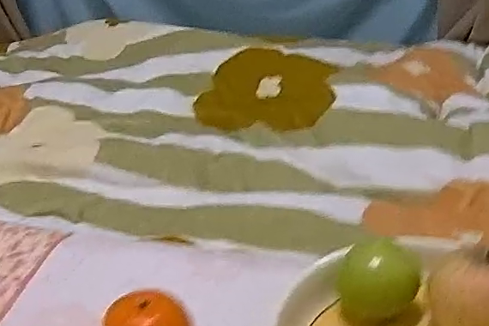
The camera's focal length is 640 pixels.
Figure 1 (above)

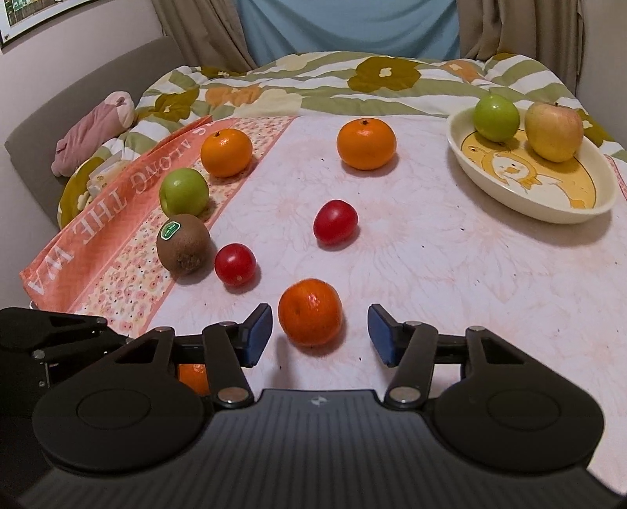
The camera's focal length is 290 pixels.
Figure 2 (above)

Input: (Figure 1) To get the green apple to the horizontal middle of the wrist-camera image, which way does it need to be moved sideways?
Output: left
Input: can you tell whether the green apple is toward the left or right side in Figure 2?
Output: left
